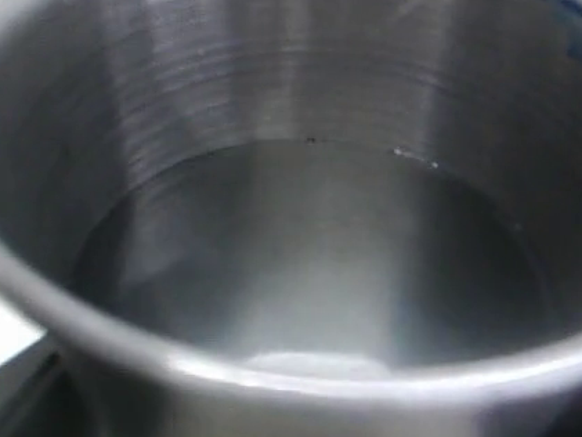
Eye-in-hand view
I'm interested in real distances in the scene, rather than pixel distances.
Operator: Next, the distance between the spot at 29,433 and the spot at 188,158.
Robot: 5.8cm
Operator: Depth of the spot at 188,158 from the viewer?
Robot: 13.0cm
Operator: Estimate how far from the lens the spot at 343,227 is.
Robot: 14.3cm
